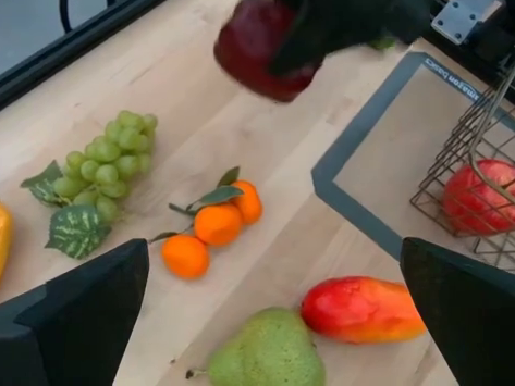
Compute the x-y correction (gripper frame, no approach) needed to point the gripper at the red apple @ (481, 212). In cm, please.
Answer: Move the gripper 22.9 cm to the right and 8.2 cm down.
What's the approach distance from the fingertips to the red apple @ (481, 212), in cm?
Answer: It's 22.6 cm.
